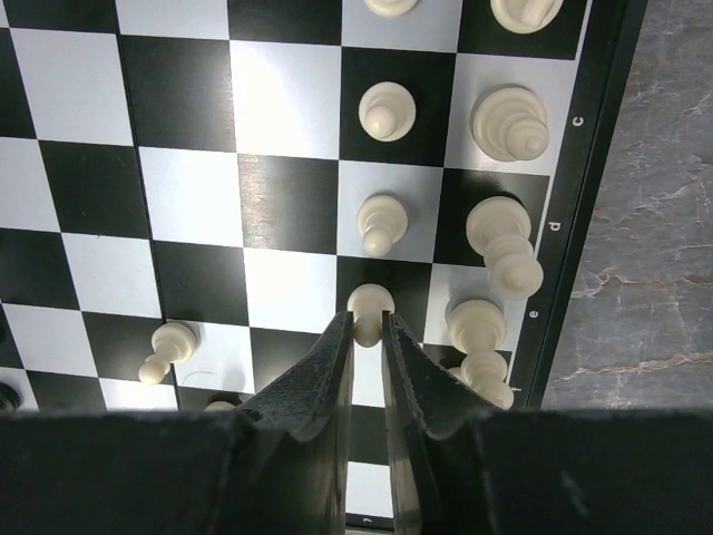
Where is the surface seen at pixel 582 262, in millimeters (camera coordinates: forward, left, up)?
(167, -80, 2)

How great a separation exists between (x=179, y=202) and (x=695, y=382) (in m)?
0.204

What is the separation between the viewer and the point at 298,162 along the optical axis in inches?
5.78

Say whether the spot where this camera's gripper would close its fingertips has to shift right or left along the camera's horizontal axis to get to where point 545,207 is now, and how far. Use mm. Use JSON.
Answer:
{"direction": "right", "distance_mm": 54}

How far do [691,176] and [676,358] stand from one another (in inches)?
2.85

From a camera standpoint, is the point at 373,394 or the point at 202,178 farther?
the point at 373,394

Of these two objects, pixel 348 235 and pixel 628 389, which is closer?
pixel 348 235

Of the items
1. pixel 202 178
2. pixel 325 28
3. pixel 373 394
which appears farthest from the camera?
pixel 373 394

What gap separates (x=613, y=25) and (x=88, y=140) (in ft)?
0.509

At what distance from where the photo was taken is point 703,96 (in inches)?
5.50

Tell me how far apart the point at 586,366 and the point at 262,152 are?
146 mm

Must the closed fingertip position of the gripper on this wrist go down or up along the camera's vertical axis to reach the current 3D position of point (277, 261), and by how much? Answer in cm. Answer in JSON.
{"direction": "up", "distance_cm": 2.0}

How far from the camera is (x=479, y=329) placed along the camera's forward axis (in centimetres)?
15.1

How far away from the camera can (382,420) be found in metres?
0.188

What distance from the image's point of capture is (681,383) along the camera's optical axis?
0.184 metres

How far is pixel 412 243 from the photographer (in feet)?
0.505

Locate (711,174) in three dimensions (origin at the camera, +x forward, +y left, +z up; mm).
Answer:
(149, -114, 30)

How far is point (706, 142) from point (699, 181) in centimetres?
1.3

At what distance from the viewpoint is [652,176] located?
15.1 cm

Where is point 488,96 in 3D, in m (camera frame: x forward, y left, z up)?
(0.132, -0.037, 0.048)

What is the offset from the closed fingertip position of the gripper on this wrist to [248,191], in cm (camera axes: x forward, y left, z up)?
(0.3, 3.7, 4.2)

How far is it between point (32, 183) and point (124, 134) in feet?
0.129

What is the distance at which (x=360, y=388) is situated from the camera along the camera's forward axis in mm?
182

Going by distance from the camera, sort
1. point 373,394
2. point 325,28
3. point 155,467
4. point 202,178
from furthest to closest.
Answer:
point 373,394 → point 202,178 → point 325,28 → point 155,467

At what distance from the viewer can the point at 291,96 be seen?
13.9cm

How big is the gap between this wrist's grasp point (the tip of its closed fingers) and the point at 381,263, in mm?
22
